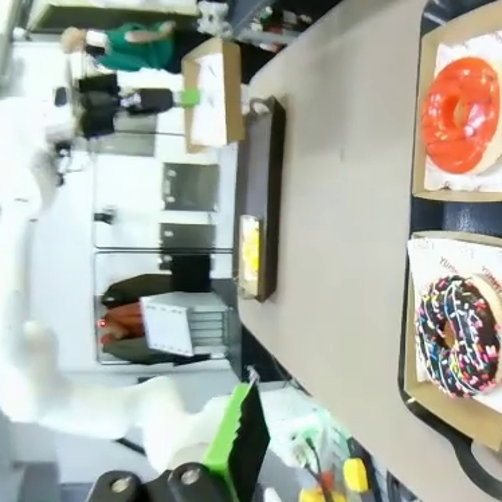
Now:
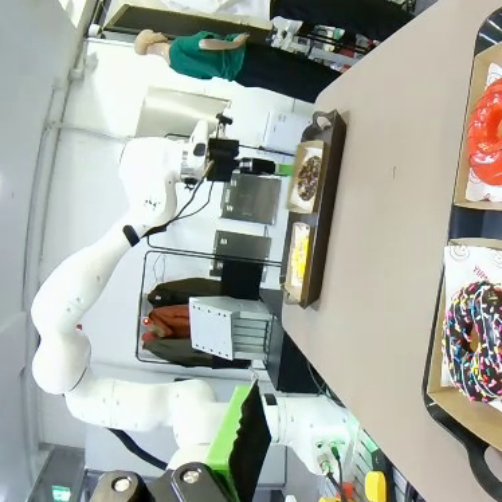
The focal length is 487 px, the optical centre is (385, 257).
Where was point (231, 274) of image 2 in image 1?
[182, 269]
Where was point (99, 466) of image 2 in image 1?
[76, 479]
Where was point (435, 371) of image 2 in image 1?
[410, 367]
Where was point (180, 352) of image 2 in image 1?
[139, 351]
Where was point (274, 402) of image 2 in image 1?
hidden
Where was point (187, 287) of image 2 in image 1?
[137, 285]
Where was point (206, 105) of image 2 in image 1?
hidden
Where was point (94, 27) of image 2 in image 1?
[18, 30]
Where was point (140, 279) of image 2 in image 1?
[91, 282]
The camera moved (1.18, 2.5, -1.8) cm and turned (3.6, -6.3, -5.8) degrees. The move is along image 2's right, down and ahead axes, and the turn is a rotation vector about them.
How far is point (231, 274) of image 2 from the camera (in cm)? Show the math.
Match in image 1: (182, 269)
Lens distortion: too large to triangulate
Depth by eye ~ 260.5 cm
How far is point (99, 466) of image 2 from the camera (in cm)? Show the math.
Match in image 1: (76, 479)
Lens distortion: too large to triangulate
Depth by eye ~ 407.5 cm
